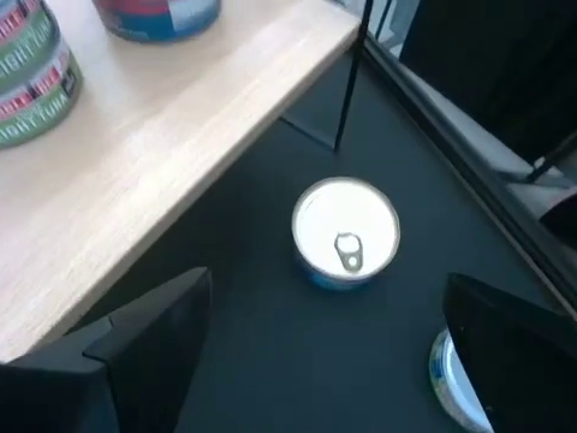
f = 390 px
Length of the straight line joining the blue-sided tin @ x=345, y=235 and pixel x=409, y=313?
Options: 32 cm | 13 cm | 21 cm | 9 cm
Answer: 9 cm
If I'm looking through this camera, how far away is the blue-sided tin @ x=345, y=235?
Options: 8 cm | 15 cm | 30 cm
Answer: 30 cm
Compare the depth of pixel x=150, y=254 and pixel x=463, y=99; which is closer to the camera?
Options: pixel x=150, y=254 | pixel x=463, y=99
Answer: pixel x=150, y=254
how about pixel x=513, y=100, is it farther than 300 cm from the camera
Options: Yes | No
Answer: No
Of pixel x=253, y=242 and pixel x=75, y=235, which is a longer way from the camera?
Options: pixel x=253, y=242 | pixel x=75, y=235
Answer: pixel x=253, y=242
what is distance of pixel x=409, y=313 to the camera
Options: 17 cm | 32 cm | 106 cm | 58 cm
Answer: 32 cm
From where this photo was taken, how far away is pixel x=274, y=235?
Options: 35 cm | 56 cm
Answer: 35 cm
